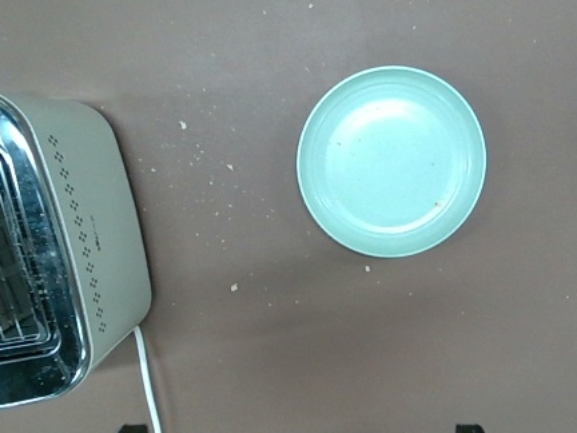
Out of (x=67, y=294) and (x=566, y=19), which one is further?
(x=566, y=19)

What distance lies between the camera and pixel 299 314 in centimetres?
59.4

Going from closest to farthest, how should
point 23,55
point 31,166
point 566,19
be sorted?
1. point 31,166
2. point 566,19
3. point 23,55

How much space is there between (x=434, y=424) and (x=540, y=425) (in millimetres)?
132

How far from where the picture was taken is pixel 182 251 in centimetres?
59.1

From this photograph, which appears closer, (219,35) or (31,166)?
(31,166)

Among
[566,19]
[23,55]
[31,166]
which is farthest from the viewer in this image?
[23,55]

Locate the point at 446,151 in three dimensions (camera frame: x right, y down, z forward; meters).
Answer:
(0.172, -0.070, 0.550)

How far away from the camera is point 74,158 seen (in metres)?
0.456

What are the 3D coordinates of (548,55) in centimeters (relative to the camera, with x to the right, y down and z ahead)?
(27.8, -17.3, 53.5)

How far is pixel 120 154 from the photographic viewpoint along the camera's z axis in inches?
22.73

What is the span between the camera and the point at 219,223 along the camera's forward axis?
583 millimetres

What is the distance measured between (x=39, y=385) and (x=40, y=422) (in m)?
0.252

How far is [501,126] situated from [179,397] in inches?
19.00

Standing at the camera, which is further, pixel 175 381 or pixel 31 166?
pixel 175 381

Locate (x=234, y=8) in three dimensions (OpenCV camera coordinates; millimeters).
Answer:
(-54, -214, 549)

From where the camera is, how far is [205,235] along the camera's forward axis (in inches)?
23.08

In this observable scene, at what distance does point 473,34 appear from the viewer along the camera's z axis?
0.537 metres

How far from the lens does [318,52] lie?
0.550m

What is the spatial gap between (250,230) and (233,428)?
0.799 feet

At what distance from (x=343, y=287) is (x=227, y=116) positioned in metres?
0.228

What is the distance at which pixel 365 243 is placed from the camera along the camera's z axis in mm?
565

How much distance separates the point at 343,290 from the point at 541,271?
0.230 m
